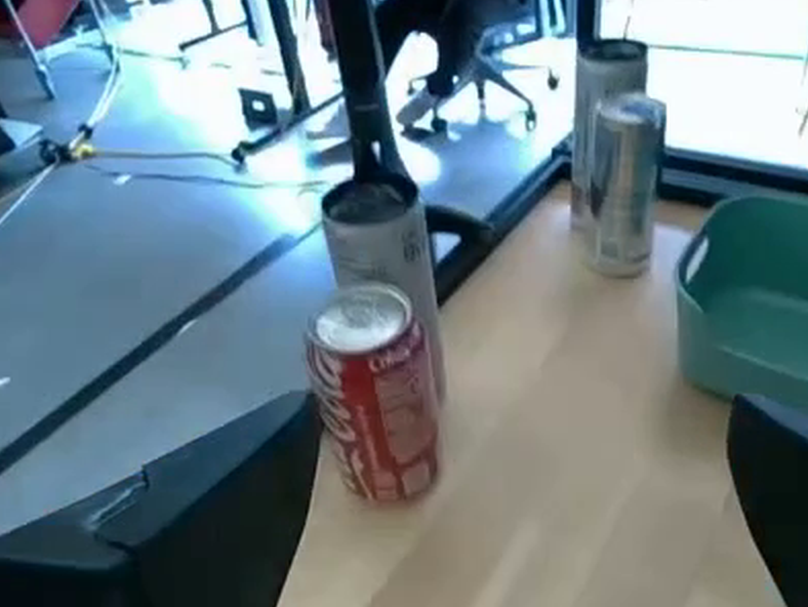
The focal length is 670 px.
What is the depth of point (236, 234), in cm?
232.5
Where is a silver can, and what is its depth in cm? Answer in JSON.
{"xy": [376, 228], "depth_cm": 35.2}
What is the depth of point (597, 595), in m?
0.342
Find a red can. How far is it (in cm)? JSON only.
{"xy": [366, 343], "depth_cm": 32.6}
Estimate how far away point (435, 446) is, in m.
0.389
